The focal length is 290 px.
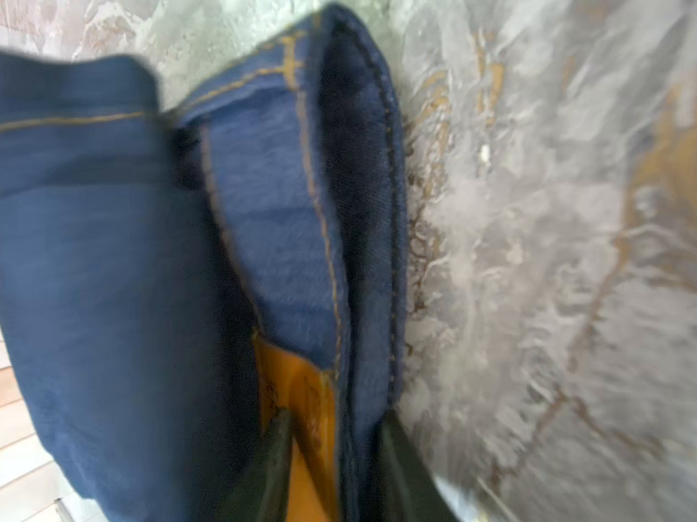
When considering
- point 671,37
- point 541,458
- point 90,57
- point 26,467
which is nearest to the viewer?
point 671,37

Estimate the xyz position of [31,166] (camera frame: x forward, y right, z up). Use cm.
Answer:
(6.7, -7.8, 2.2)

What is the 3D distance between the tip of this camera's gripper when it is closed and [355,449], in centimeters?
1.4

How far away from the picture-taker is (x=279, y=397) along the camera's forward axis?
0.09 metres

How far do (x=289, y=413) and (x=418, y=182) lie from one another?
0.07 meters

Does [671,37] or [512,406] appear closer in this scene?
[671,37]

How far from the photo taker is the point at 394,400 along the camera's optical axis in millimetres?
89

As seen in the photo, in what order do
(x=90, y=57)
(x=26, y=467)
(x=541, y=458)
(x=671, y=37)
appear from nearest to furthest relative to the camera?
(x=671, y=37) → (x=541, y=458) → (x=90, y=57) → (x=26, y=467)

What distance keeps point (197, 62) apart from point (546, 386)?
171 mm

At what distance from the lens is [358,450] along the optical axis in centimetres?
8.4

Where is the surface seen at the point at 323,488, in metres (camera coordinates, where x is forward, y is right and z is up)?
(0.084, -0.007, -0.061)

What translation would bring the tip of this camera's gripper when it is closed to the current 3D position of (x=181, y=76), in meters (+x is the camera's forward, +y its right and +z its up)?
(0.041, -0.075, 0.133)

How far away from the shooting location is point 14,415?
21.52 inches

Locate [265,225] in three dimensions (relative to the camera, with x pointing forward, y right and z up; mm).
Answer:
(79, -23, 9)

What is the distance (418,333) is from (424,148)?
0.05 metres

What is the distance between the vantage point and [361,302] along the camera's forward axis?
3.22 inches

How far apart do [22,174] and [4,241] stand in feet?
0.05

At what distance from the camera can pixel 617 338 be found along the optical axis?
2.54 inches

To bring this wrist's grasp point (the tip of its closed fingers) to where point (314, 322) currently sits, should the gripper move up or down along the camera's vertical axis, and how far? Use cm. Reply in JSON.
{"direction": "up", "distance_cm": 3.3}

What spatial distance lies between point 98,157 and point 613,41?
117 millimetres

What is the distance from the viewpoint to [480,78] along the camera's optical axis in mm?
71

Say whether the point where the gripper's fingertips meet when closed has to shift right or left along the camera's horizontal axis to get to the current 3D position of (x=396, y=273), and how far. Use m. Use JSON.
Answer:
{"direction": "right", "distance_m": 0.020}

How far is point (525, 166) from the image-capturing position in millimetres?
69

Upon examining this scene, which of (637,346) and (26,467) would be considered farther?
(26,467)

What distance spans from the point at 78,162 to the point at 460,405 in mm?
118

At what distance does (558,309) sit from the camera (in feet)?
0.23
